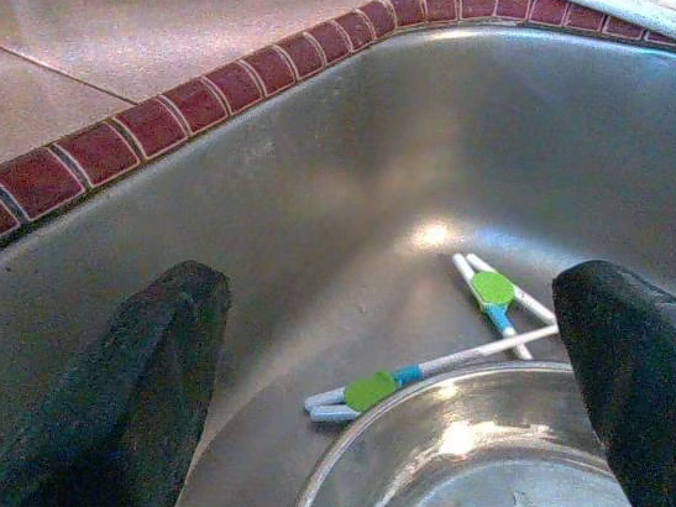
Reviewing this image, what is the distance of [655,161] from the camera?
9.27 inches

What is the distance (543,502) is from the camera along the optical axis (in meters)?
0.173

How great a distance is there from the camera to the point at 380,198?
0.904 feet

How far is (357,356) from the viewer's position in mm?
267

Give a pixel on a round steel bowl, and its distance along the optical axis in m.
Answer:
(477,481), 0.180 m

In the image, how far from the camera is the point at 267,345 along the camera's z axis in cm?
24.5

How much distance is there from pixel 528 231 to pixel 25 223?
0.249 m

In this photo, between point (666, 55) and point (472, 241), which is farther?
point (472, 241)

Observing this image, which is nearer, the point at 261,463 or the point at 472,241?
the point at 261,463

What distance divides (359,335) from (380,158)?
9.6 cm

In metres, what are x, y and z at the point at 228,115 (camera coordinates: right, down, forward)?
(-0.040, -0.050, 0.181)

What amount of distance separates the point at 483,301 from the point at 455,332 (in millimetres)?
25

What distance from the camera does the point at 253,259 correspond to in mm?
217

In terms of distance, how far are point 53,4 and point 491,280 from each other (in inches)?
10.95

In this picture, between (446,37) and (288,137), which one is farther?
(446,37)

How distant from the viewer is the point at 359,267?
284mm

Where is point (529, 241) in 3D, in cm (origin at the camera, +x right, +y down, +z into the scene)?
(11.4, -0.7, 29.0)

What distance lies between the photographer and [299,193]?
0.226 metres
